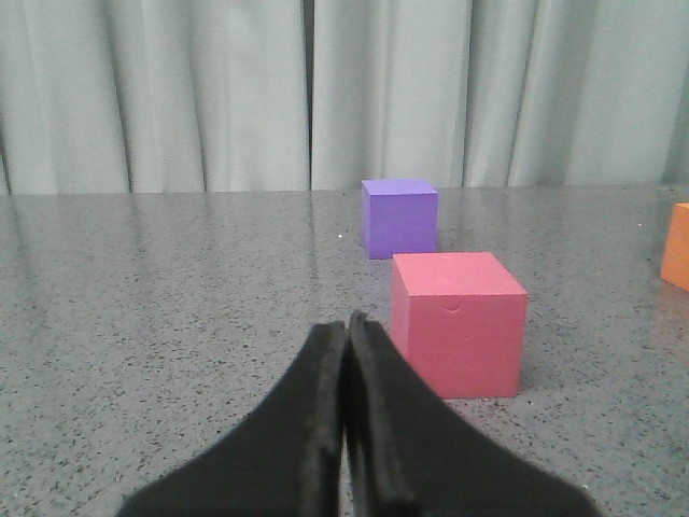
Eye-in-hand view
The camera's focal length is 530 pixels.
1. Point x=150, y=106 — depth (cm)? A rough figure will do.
69 centimetres
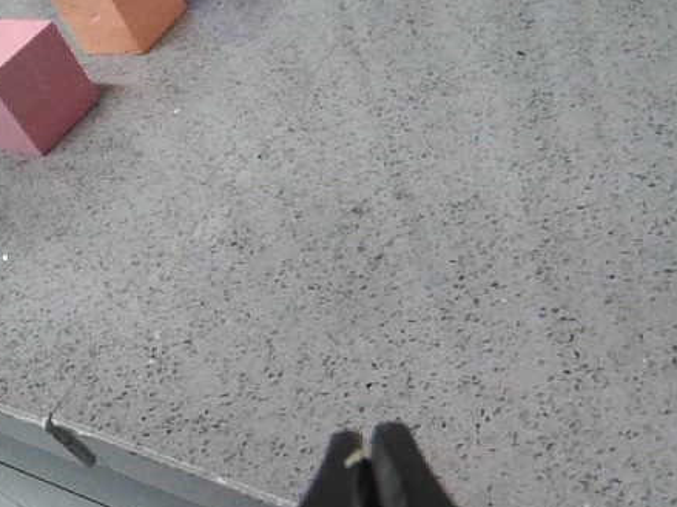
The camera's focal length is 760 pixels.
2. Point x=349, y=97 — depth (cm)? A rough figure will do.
44 centimetres
